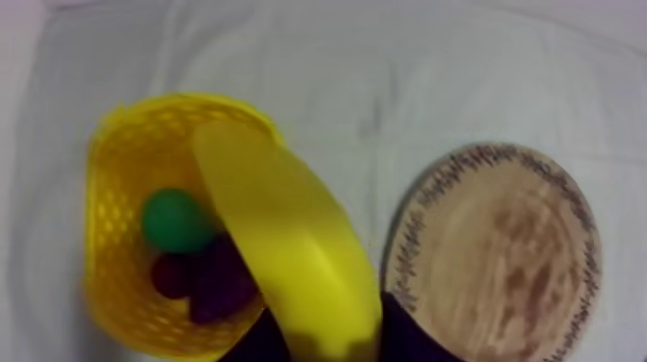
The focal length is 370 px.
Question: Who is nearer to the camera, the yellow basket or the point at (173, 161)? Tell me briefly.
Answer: I'd say the yellow basket.

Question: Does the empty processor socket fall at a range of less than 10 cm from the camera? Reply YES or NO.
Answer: I can't see the empty processor socket here.

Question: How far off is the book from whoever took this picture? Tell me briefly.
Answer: I can't find the book in this picture.

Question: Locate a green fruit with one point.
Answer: (172, 220)

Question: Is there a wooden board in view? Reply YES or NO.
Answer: YES

